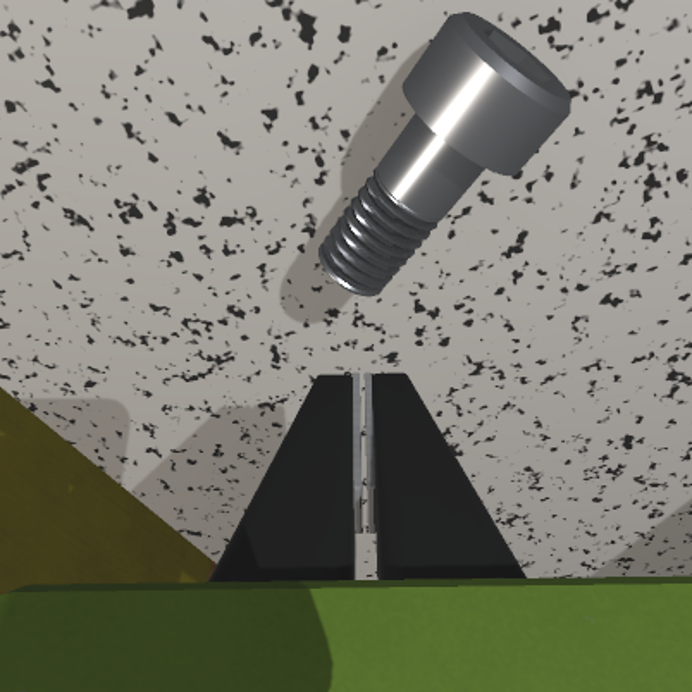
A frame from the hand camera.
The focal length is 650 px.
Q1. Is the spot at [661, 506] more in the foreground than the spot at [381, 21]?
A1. no

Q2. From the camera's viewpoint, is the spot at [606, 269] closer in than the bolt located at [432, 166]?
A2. no

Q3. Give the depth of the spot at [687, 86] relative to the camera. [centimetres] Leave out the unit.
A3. 14.5

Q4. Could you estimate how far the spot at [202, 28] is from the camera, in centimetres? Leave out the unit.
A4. 13.8

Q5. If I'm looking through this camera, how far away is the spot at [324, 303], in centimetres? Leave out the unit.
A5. 19.1

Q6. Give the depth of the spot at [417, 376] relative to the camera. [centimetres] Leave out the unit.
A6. 21.1

